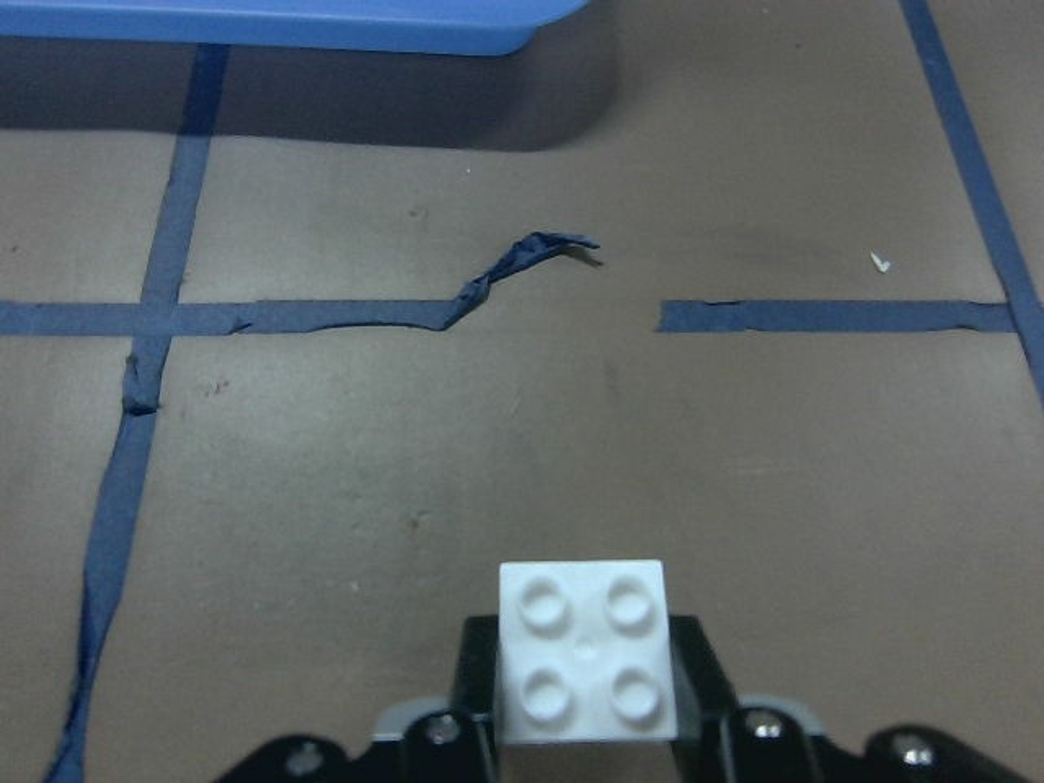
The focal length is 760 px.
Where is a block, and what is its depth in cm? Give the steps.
Position in the image: (584, 676)
Endpoints: (583, 563), (587, 741)
Size in the image = sqrt((587 - 583)^2 + (741 - 563)^2) = 178 px
Actual size: about 3.1 cm
Depth = focal length * actual size / size in the image = 760 * 3.1 / 178 = 13.2 cm
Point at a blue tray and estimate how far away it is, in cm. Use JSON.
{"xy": [376, 25], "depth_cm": 20.8}
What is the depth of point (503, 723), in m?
0.137
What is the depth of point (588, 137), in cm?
23.6
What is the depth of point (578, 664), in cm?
14.0
